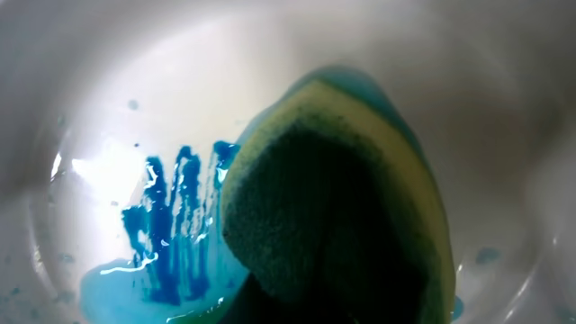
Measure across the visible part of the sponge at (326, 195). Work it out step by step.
Physical span ≈ 6.4 cm
Opposite edges: (221, 195), (439, 195)
Span in the image = 439 − 221 = 218 px
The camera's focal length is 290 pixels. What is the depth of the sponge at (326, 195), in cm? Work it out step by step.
Distance = focal length × physical span ÷ span in the image = 290 × 6.4 ÷ 218 = 8.5 cm
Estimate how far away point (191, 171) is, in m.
0.08
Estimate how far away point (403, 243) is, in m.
0.08
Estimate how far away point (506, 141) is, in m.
0.08
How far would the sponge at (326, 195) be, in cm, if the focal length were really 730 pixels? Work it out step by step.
Distance = focal length × physical span ÷ span in the image = 730 × 6.4 ÷ 218 = 21.4 cm
